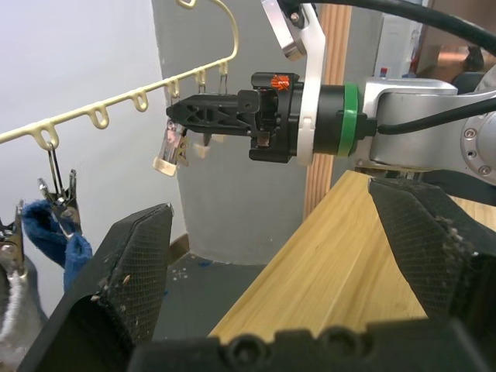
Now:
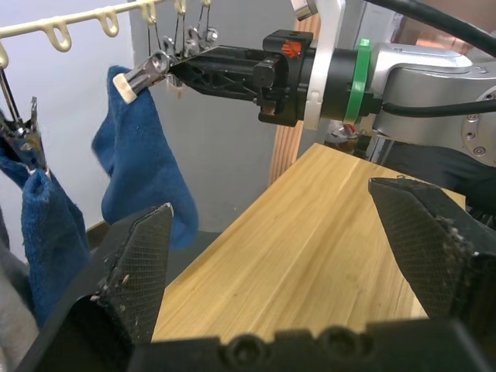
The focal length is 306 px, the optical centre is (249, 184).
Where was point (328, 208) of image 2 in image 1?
[367, 235]
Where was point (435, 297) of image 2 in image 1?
on the gripper
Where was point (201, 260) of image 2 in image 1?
[248, 295]
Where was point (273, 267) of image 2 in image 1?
[319, 299]
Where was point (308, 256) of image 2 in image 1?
[352, 286]
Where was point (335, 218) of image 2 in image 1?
[376, 245]
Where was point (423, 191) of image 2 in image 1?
on the gripper
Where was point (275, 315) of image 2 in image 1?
hidden
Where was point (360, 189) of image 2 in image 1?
hidden
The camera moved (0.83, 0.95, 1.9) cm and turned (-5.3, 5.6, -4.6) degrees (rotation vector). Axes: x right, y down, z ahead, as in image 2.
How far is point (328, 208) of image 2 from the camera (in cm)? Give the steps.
Same point in image 1: (367, 235)
Lens distortion: small
Corrected for the turn = (367, 235) rotated by (5.3, -5.6, 4.6) degrees = (330, 213)
Shift in y = 213 - 208 = 5 px, too small to triangulate
Depth by eye ~ 43.3 cm
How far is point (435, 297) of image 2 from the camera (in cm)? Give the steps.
Same point in image 1: it moves with the camera, so can't triangulate
Depth by eye ~ 7.2 cm
